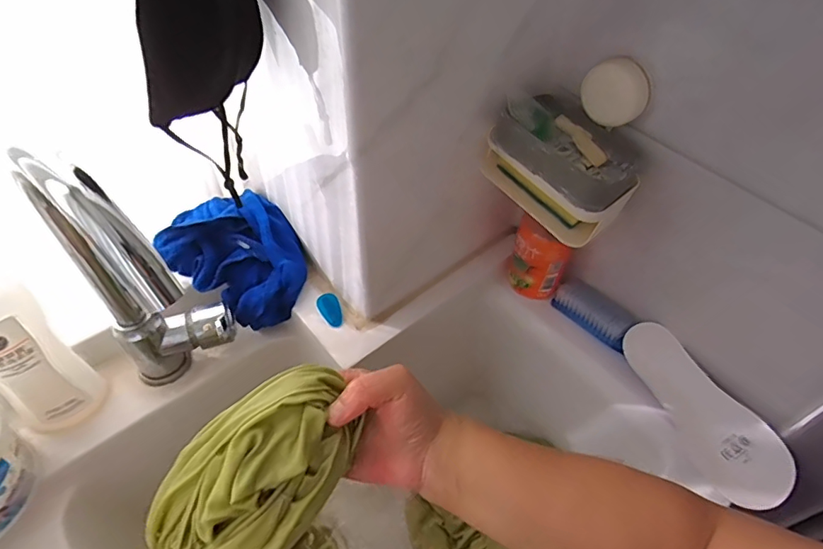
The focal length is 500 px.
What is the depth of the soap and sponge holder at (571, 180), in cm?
45.9
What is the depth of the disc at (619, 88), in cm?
42.7
